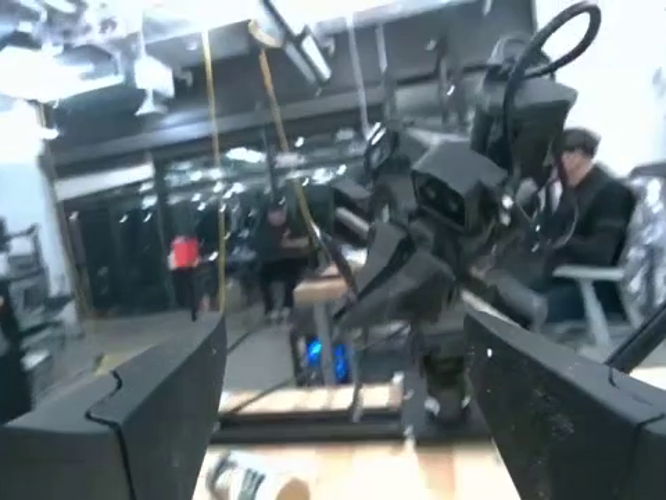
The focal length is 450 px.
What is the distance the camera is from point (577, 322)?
209.4 cm

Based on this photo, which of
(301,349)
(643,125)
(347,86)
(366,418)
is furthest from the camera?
(347,86)

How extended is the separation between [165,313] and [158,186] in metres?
1.383

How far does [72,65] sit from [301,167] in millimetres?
2351

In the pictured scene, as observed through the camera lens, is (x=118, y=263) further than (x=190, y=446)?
Yes

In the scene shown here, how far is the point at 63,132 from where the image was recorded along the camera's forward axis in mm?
4825

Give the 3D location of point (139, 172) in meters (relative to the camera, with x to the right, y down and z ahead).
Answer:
(-2.100, -0.834, 4.761)

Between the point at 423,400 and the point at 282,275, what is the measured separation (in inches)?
148.18

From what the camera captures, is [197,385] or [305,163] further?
[305,163]

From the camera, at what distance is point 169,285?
15.841ft

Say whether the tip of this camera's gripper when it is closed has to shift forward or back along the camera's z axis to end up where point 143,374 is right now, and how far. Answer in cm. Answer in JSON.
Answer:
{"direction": "back", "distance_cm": 3.9}

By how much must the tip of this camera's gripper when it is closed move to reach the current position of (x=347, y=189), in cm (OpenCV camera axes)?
(0.7, -6.8, 25.2)

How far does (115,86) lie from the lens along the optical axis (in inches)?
171.79

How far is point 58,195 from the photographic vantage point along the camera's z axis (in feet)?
16.037

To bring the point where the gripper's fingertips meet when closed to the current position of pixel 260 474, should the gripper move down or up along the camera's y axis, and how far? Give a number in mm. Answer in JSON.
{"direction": "down", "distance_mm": 211}

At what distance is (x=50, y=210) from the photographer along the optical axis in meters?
4.710

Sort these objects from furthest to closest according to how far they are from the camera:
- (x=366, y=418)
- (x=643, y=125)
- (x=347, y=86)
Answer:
(x=347, y=86), (x=643, y=125), (x=366, y=418)

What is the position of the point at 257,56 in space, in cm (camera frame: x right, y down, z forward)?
(-75.7, -192.4, 443.8)

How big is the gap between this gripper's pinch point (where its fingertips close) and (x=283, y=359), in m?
3.698

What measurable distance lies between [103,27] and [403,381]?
422.9 centimetres

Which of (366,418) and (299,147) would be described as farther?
(299,147)

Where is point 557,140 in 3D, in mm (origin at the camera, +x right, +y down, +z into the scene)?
(159, -77, 326)

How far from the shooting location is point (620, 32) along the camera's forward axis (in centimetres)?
358.1

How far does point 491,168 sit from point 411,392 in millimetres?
480

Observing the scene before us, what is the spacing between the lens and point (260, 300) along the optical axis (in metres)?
4.508

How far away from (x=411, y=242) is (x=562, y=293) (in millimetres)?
2041

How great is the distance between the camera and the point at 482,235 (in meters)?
0.311
